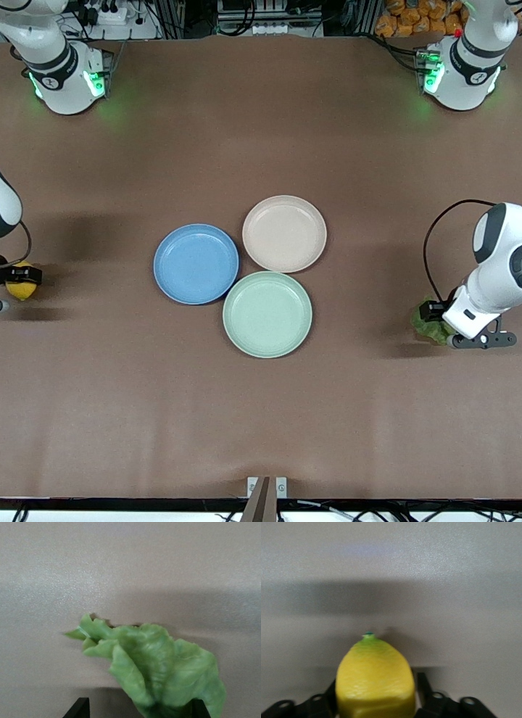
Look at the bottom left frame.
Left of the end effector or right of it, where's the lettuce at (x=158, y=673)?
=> right
